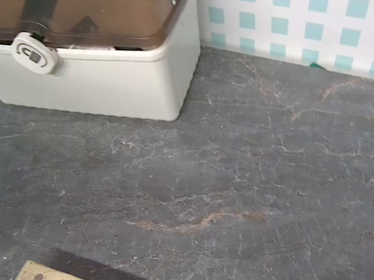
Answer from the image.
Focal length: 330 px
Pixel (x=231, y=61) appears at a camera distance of 57.8 centimeters.
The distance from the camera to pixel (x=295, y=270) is 35.5 centimeters.
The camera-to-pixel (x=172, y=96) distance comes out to 47.1 centimeters.
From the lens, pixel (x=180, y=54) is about 46.8 centimeters away.
